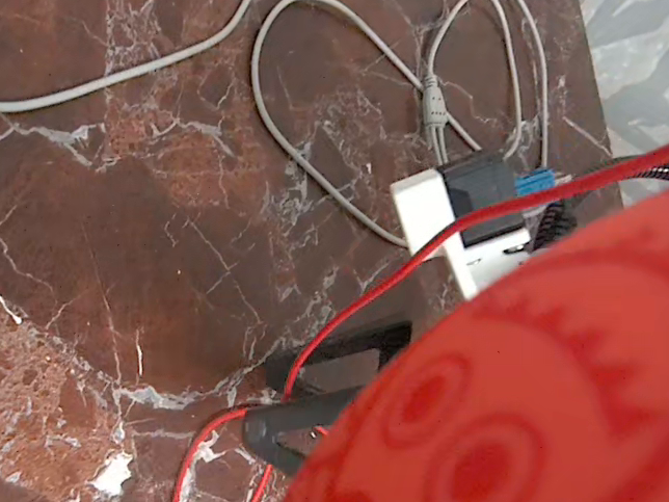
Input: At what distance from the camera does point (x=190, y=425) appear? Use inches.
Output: 13.2 in
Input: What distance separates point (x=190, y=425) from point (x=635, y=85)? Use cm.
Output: 62.1 cm
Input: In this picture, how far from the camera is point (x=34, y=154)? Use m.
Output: 0.308 m
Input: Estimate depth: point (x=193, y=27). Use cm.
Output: 39.0 cm
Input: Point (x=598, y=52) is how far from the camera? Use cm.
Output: 80.2 cm
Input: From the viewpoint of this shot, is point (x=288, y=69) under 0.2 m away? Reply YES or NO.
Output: NO
